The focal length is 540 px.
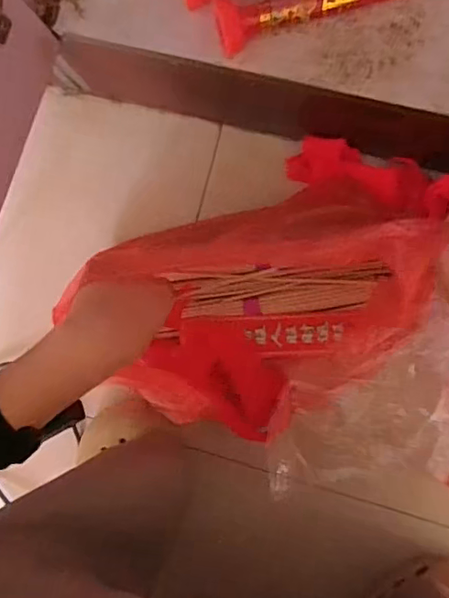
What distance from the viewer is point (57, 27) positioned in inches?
18.19

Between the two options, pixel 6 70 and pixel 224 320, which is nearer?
pixel 6 70

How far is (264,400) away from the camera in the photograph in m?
0.519

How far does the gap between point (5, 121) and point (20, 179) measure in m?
0.155

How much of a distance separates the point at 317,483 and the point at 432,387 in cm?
13.8

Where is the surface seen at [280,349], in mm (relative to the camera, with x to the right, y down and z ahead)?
(56, 50, 530)

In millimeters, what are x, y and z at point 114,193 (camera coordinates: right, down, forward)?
(-119, -115, 591)

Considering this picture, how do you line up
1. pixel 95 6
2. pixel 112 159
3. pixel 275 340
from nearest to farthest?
pixel 95 6, pixel 275 340, pixel 112 159

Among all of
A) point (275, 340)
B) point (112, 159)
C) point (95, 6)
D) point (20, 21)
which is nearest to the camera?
point (20, 21)

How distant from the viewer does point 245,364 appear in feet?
1.736

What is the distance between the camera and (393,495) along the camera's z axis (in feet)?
1.617

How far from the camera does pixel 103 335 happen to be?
1.209 ft

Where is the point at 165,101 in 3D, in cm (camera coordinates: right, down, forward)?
(-6.3, -21.3, 58.3)

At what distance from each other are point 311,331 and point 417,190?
16.9 cm

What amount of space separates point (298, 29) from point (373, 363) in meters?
0.295

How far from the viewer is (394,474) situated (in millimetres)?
491

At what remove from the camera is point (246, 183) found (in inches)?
22.88

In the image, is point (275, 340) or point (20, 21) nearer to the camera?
point (20, 21)

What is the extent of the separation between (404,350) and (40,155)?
0.426 m

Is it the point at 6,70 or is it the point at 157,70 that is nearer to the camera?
the point at 6,70

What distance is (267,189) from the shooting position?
1.914ft

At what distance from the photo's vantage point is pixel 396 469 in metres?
0.491

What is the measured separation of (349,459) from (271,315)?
0.510ft
